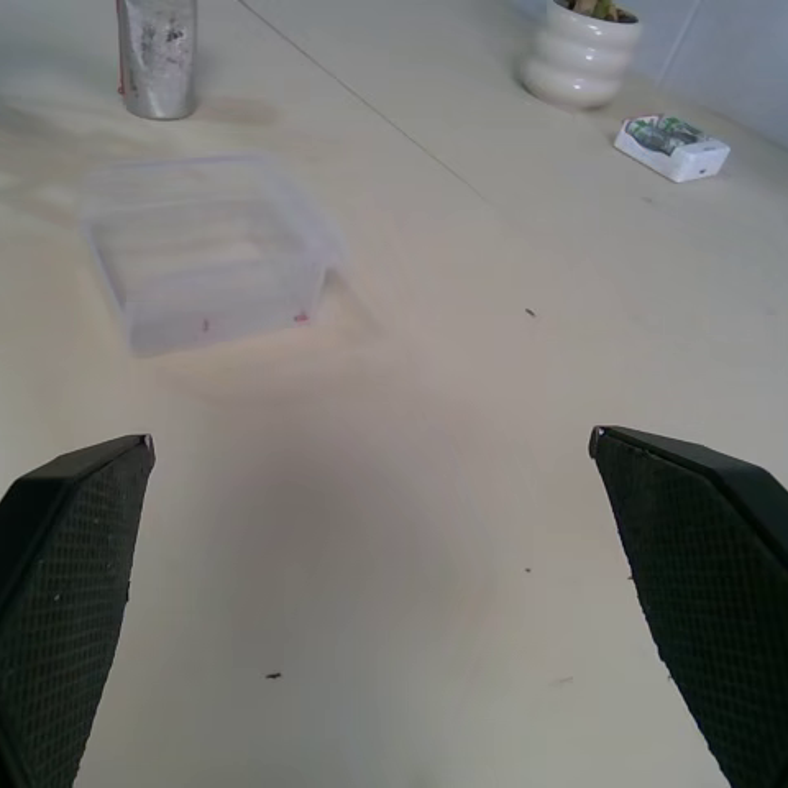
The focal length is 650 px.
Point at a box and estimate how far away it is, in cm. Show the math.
Location: (667, 143)
Endpoints: (625, 121), (717, 172)
Apparent size = sqrt((717 - 625)^2 + (172 - 121)^2) = 105 px
Real size ≈ 8.7 cm
Depth = focal length * real size / apparent size = 650 * 8.7 / 105 = 53.9 cm
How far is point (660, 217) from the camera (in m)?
0.467
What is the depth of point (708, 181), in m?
0.530
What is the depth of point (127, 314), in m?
0.269
